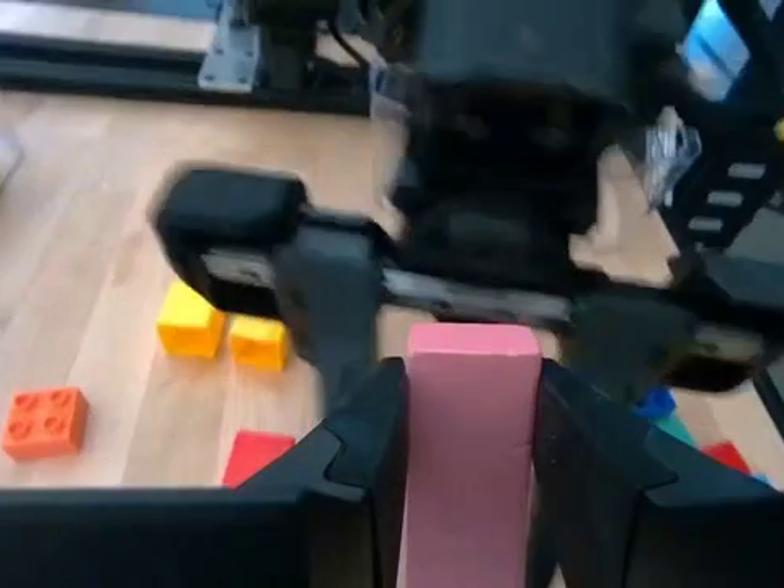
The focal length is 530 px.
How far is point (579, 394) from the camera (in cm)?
8.7
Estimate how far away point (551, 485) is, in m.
0.088
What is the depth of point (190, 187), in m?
0.146
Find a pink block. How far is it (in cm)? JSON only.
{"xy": [472, 361], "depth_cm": 9.4}
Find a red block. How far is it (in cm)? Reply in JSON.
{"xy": [258, 448], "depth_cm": 27.6}
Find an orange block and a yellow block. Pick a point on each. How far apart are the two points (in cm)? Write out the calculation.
Orange block: at (44, 427), depth ~ 27.5 cm
Yellow block: at (190, 325), depth ~ 31.9 cm
Difference in the image plane ~ 7.7 cm
Depth difference = 31.9 - 27.5 = 4.4 cm
Straight-line distance = sqrt(difference in the image plane**2 + depth difference**2) = sqrt(7.7**2 + 4.4**2) = 8.9 cm
